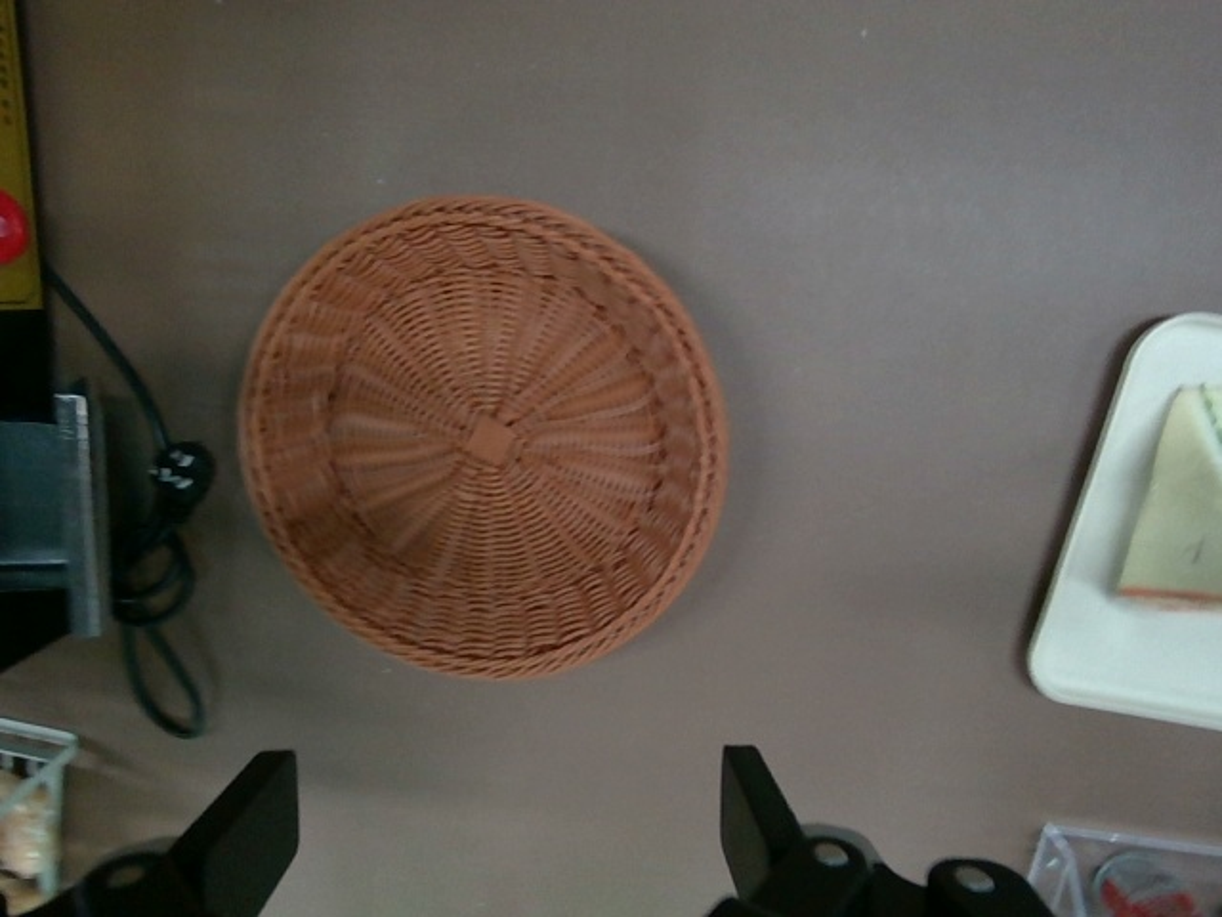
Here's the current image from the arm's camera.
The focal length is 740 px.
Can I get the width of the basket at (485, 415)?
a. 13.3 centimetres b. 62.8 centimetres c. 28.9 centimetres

c.

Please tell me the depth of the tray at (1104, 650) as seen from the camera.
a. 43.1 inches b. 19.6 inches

b.

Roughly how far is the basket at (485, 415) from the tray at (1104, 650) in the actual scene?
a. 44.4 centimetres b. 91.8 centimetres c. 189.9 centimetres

a.

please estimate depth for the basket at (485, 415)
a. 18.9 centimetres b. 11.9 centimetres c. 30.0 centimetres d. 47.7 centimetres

d.

